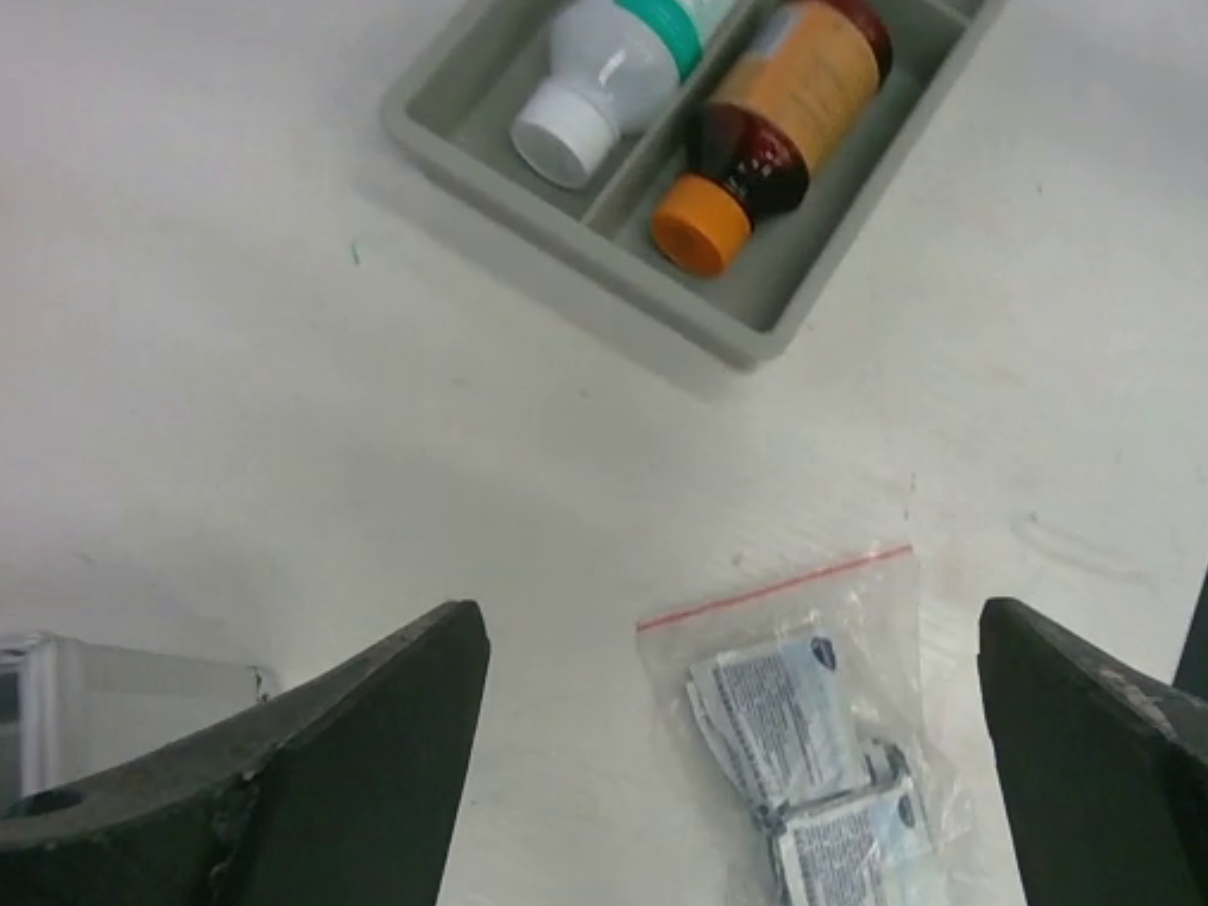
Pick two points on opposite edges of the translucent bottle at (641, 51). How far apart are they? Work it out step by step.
Actual span ≈ 4.1 cm
Edge pixels: (574, 0), (682, 82)
Span in the image = √((682 − 574)² + (82 − 0)²) = 136 px
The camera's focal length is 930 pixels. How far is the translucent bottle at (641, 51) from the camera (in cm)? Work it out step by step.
Depth = focal length × actual span ÷ span in the image = 930 × 4.1 ÷ 136 = 28.0 cm
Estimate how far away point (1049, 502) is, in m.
0.318
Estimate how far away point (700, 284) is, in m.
0.315
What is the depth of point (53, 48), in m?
0.300
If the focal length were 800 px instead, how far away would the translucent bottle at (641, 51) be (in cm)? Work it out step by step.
Depth = focal length × actual span ÷ span in the image = 800 × 4.1 ÷ 136 = 24.1 cm
